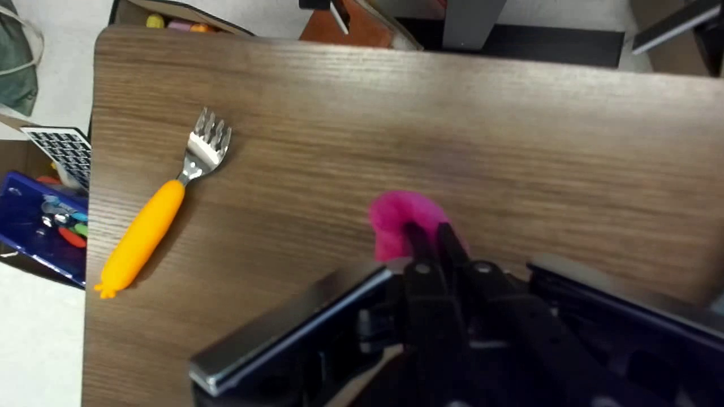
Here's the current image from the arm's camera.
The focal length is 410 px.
[INFO] estimated depth of point (654, 308) (mm): 100
[INFO] camera depth of point (439, 228) (mm): 160
[INFO] point (653, 159) range from camera (mm): 225
[INFO] point (112, 385) depth (mm): 303
